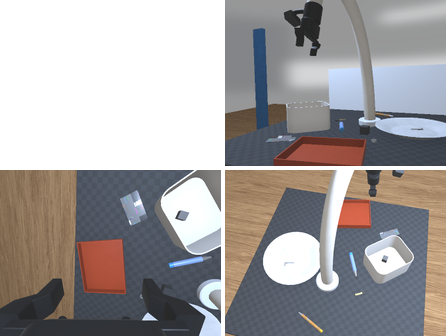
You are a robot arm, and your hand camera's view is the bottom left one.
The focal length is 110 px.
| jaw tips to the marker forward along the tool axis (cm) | 21.0 |
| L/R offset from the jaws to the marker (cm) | 22.9 to the right |
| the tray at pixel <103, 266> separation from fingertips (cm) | 29.2 |
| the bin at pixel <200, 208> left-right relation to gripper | right |
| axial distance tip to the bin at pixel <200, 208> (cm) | 23.4 |
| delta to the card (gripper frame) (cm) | 7.3 to the right, then 8.1 up, then 27.1 forward |
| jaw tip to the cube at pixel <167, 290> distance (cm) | 30.9 |
